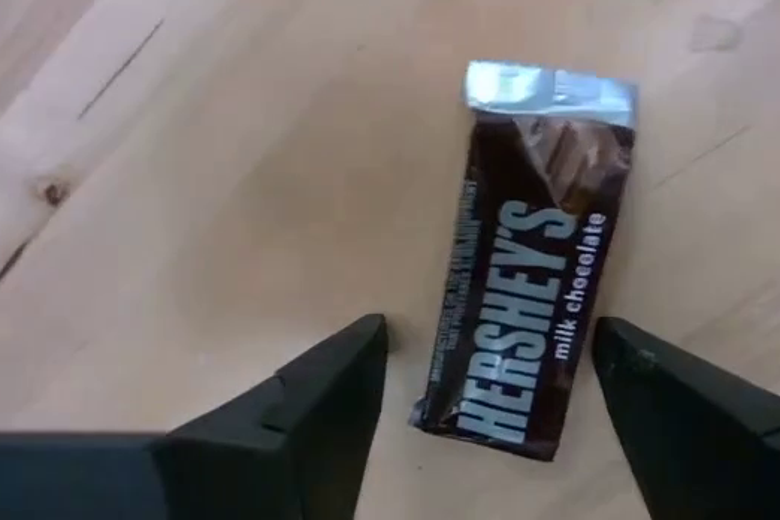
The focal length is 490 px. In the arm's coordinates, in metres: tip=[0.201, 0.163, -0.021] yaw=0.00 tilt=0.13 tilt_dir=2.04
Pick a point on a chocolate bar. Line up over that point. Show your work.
Chocolate bar: at (528, 325)
Where the gripper would land: (500, 339)
Error right in the image ≈ 0.005 m
Error up in the image ≈ 0.009 m
Image right, in the arm's axes = (cos(yaw), sin(yaw)) = (cos(0.00), sin(0.00)) = (1.000, 0.000)
Image up, in the arm's axes = (-sin(yaw), cos(yaw)) = (0.000, 1.000)
Move = error right · image right + error up · image up = 0.005 · (1.000, 0.000) + 0.009 · (0.000, 1.000) = (0.005, 0.009) m
Goal = tip + move = (0.201, 0.163) + (0.005, 0.009) = (0.206, 0.172) m
Length of the move = √(0.005² + 0.009²) = 0.010 m
Lined up before moving (within 0.02 m)? 0.010 < 0.02, so yes
